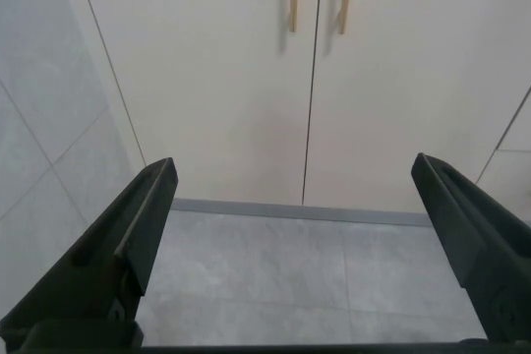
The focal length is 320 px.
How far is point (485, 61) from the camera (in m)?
0.575
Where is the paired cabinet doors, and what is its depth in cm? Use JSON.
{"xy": [302, 98], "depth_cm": 66.2}
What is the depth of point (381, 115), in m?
0.674
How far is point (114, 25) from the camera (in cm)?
58.4
